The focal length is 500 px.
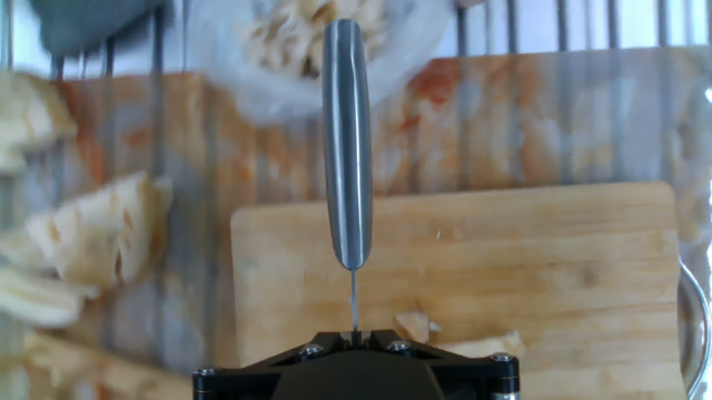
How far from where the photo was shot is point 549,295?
1.254 ft

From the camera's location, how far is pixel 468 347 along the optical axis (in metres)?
0.38

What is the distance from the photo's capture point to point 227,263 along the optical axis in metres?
0.40

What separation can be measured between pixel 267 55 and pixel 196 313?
208mm

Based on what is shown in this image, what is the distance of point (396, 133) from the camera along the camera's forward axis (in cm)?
40.1

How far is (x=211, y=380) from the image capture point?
121 millimetres

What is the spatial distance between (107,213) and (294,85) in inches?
6.10

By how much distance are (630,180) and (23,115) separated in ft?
1.53

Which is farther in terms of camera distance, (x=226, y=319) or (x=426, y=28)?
(x=226, y=319)

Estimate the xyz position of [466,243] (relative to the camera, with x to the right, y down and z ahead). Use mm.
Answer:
(81, 28, 383)

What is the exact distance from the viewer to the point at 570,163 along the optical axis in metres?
0.40

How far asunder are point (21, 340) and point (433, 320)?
32.6 cm

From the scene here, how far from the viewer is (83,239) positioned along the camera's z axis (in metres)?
0.32

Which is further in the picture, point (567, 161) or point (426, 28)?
point (567, 161)

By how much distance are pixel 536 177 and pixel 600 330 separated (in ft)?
0.41

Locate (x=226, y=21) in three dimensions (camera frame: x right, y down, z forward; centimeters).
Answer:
(-9.9, -13.7, 37.2)

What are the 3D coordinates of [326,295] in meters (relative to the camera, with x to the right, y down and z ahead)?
(-0.026, 0.067, 0.382)

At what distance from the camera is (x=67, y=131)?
1.272ft

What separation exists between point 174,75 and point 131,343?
8.50 inches

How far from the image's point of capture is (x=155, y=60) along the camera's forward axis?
1.321 feet
